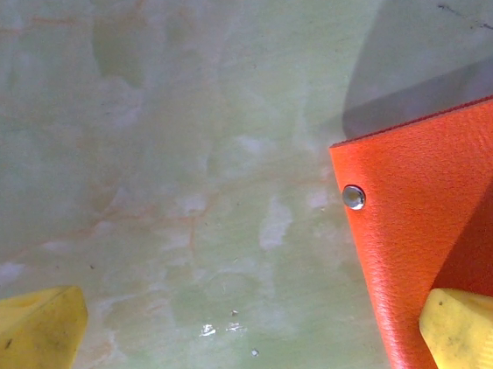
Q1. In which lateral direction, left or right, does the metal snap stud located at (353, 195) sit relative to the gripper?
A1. right

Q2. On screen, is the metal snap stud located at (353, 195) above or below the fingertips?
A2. above

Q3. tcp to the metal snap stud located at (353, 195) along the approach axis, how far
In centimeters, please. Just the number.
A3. 0.7

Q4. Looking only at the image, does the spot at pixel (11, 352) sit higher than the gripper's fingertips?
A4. no

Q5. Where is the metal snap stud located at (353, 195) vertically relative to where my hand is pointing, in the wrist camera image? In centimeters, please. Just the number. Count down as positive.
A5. -2.5

